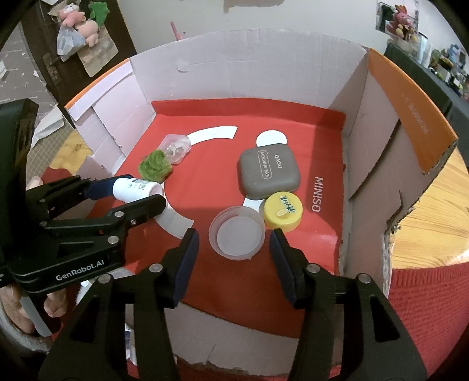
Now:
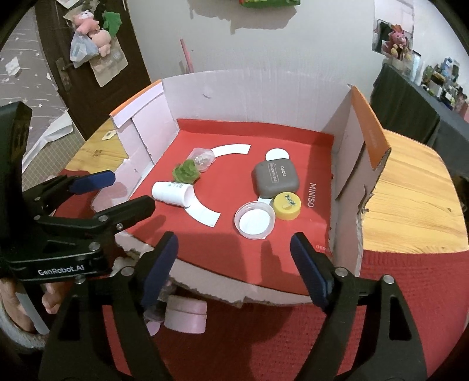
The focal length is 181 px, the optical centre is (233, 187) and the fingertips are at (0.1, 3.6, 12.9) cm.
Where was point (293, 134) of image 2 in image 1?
[291, 112]
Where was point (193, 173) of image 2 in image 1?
[161, 167]
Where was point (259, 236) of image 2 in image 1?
[243, 256]
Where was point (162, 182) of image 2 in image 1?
[125, 180]
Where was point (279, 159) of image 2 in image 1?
[273, 145]
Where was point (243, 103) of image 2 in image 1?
[225, 75]
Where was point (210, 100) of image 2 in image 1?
[185, 75]
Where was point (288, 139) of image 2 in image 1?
[285, 118]
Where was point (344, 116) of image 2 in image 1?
[359, 88]
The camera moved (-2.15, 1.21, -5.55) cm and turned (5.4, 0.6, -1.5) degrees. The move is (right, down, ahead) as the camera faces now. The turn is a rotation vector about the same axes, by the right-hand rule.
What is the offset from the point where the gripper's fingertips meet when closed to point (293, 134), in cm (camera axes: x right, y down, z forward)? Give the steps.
Match in image 1: (291, 112)
Lens distortion: too large to triangulate
Estimated depth ≈ 24.4 cm
Right of the camera ≈ 8.7 cm
Down from the camera ≈ -7.6 cm
Offset = (right, down, depth) − fingertips = (8.7, -7.6, 24.4) − (0.1, 3.6, 12.9) = (8.6, -11.2, 11.5) cm
Between the fingers? no
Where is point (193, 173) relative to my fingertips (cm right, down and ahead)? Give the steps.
Match in image 1: (161, 167)
Lens distortion: too large to triangulate
Estimated depth ≈ 22.1 cm
Right of the camera = (x − centre x) × depth / focal length = (193 − 233) × 22.1 / 181 = -4.9 cm
Down from the camera = (y − centre y) × depth / focal length = (173 − 187) × 22.1 / 181 = -1.7 cm
Offset = (right, down, depth) − fingertips = (-4.9, -1.7, 22.1) − (0.1, 3.6, 12.9) = (-5.0, -5.3, 9.2) cm
Between the fingers? no
